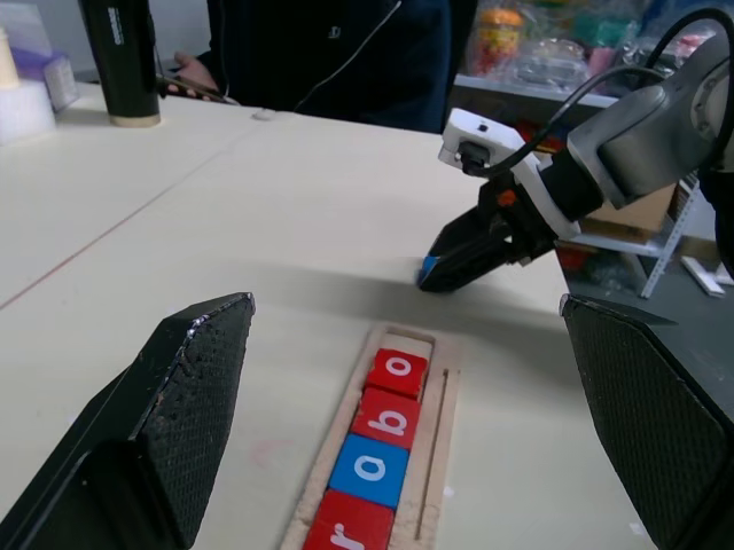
How far does the camera sit from the surface at 466,17? 90.1 centimeters
Which is the far one, the surface at 603,321 or the surface at 52,59? the surface at 52,59
Less than 20 centimeters between the lens and the surface at 457,131? no
